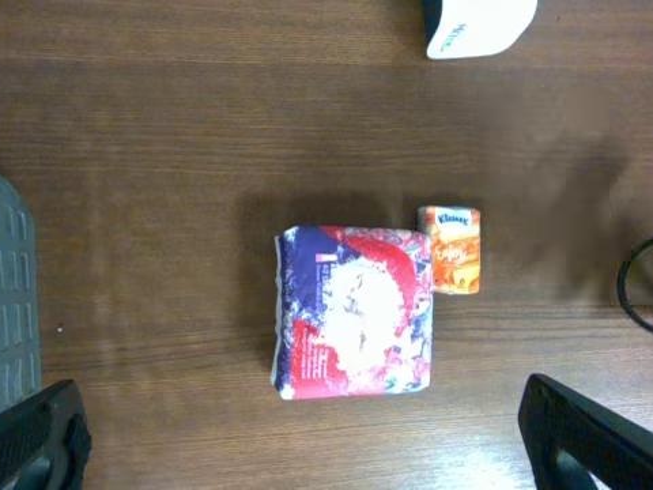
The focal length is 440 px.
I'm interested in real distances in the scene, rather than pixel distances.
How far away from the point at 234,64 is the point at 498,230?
29.6 cm

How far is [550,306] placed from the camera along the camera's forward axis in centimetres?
44.1

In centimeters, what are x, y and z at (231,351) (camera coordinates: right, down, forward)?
(-8.3, 9.3, 38.2)

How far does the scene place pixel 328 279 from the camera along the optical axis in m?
0.343

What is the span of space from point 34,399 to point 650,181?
0.565m

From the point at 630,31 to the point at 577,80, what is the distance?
8.9cm

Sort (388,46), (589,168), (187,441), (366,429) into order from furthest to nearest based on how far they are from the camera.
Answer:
(589,168)
(388,46)
(366,429)
(187,441)

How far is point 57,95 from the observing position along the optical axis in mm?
372

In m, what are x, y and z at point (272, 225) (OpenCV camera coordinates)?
(-0.049, -0.018, 0.398)

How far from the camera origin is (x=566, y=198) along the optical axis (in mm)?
454

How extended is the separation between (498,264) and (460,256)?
0.190ft

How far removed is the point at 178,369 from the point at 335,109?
274 mm

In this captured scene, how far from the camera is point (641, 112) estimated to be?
47.8 centimetres

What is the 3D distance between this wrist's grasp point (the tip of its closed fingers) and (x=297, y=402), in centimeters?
31.3

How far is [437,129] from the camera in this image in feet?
1.424

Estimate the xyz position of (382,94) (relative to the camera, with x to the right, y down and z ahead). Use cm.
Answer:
(5.4, -14.4, 42.7)

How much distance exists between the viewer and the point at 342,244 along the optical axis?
35.1 centimetres

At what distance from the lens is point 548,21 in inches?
18.38

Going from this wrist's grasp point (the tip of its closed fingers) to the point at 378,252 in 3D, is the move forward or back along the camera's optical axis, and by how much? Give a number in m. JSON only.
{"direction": "forward", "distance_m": 0.258}

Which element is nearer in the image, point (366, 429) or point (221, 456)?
point (221, 456)

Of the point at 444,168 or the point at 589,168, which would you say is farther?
the point at 589,168

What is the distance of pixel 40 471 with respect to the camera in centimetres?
8.2

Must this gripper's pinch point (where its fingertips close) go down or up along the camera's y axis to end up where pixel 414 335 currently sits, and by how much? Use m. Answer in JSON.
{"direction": "down", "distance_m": 0.038}

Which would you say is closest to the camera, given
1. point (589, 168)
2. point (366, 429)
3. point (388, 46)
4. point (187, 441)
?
point (187, 441)

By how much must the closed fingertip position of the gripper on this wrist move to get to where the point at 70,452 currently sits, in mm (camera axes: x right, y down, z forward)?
(-48, 10, -6)

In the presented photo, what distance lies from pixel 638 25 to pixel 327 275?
0.448m

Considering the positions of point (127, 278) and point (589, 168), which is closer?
point (127, 278)
